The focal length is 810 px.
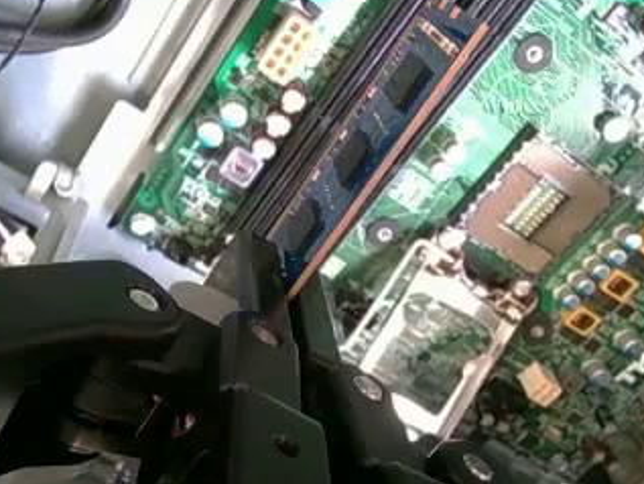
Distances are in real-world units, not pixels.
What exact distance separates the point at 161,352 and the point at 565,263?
0.22 m

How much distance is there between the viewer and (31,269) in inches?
3.93

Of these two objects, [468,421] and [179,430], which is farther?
[468,421]

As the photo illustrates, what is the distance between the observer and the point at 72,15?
0.26 m

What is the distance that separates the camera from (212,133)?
0.26 metres

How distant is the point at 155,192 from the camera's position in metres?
0.28

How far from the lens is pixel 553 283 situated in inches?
12.06

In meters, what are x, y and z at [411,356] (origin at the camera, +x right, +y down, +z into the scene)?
(0.034, 0.045, 0.317)

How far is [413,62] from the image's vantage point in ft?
0.48

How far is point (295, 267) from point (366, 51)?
127 mm

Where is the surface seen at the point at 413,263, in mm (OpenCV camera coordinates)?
(32, 8, 292)

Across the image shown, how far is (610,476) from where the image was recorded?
335mm

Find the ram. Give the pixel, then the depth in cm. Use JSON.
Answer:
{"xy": [368, 129], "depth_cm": 14.9}

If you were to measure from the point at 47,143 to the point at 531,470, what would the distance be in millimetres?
234

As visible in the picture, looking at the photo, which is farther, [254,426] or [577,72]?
[577,72]

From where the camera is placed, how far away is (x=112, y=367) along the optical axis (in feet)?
0.34

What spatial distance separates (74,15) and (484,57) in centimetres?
13.1

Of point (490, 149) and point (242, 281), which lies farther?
point (490, 149)
